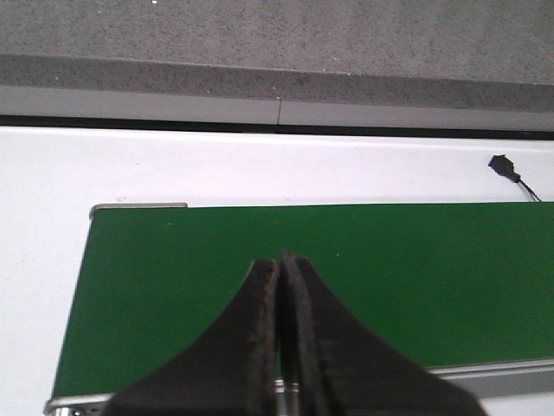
Which of these two is further from the camera: the spot at 520,395, the spot at 150,114?
A: the spot at 150,114
B: the spot at 520,395
Answer:
A
Which of these two is further from the camera: the spot at 116,291, the spot at 348,378?
A: the spot at 116,291
B: the spot at 348,378
Answer:
A
Which of these two is further from the camera: the spot at 88,363, the spot at 62,220?
A: the spot at 88,363
B: the spot at 62,220
Answer:
B
